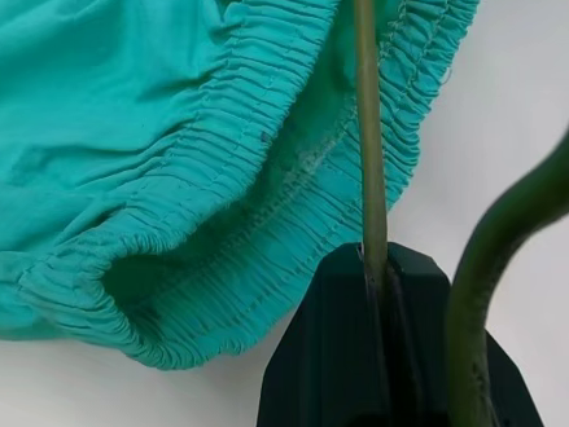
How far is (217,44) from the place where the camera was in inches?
4.48

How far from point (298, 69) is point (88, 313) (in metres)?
0.063

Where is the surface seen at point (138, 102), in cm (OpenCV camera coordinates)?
(-3.3, -2.5, 11.7)

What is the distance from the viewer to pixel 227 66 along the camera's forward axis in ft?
0.361

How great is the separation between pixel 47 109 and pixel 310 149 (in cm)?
6.1

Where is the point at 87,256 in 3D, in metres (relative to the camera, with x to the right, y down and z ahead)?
(-0.034, 0.008, 0.092)

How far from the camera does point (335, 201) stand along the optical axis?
0.121 m

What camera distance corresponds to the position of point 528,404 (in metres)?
0.060

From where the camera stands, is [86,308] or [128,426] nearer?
[86,308]

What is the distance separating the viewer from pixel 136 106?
11.7 cm

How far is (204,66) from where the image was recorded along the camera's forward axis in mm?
112

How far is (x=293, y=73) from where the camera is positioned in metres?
0.108

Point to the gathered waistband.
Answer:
(285, 120)

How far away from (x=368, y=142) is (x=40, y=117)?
78 millimetres

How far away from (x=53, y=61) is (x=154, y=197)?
0.046m

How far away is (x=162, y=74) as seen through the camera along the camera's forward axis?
4.55 inches
